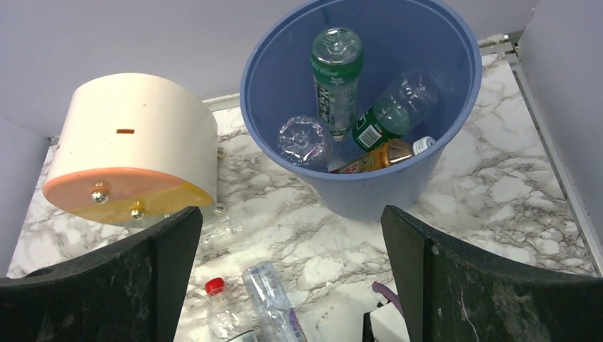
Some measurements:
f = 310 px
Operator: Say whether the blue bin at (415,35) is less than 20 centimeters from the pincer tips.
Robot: No
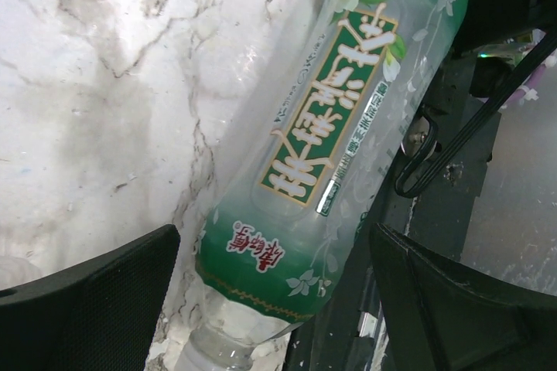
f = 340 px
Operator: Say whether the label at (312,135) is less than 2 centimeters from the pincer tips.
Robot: No
